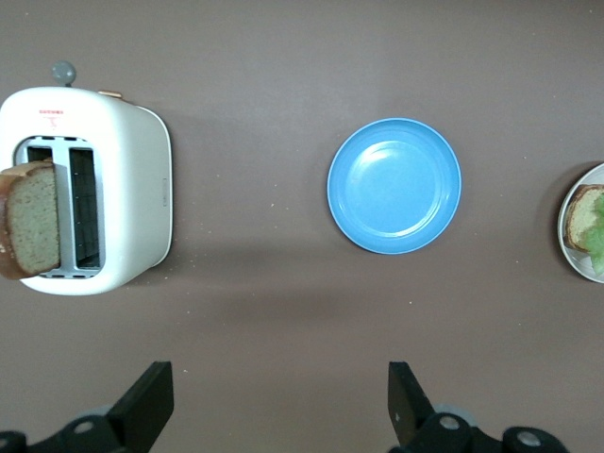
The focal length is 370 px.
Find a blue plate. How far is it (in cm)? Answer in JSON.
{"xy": [394, 175], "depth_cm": 54.8}
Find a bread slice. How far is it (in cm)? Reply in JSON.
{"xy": [30, 252], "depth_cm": 34.4}
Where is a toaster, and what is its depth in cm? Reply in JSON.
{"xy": [108, 143], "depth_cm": 37.7}
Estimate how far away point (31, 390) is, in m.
0.58
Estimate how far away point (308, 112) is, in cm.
53.5
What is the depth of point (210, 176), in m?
0.54
